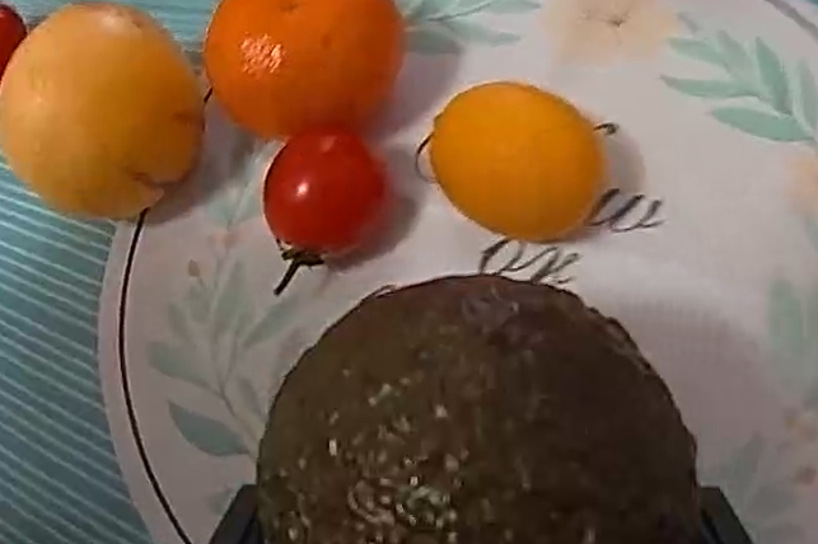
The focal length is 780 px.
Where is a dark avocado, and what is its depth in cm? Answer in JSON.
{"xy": [484, 503], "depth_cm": 8.3}
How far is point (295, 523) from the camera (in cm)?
9.4
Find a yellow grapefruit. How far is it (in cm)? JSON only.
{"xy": [94, 108], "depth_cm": 15.3}
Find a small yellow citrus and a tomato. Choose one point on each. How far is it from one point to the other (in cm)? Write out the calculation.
Small yellow citrus: at (518, 159), depth ≈ 14.9 cm
Tomato: at (325, 191), depth ≈ 15.7 cm
Gap in the image plane ≈ 4.0 cm
Depth gap = 15.7 - 14.9 = 0.8 cm
Total distance = √(gap in the image plane² + depth gap²) = √(4.0² + 0.8²) = 4.1 cm
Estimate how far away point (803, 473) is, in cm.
14.2
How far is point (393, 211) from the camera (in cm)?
17.6
